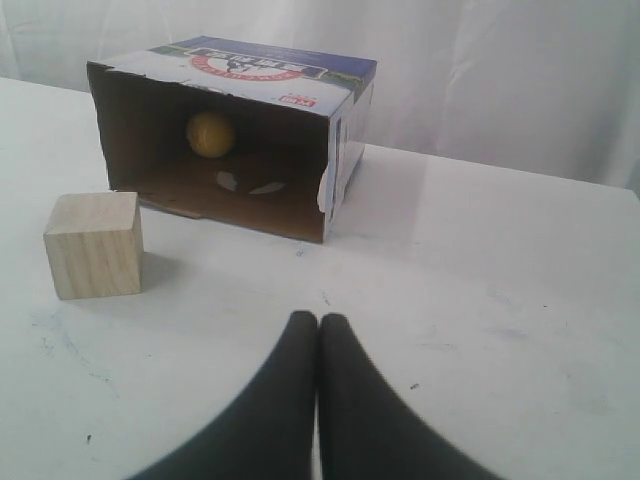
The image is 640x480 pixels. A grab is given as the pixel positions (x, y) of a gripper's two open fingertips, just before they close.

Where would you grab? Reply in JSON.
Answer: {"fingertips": [[42, 247], [154, 239]]}

